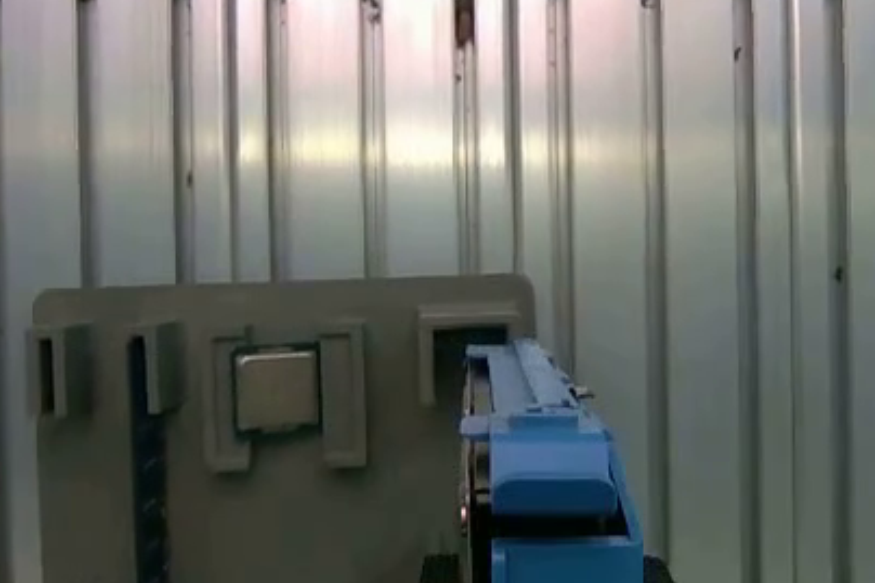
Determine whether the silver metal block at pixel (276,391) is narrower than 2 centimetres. no
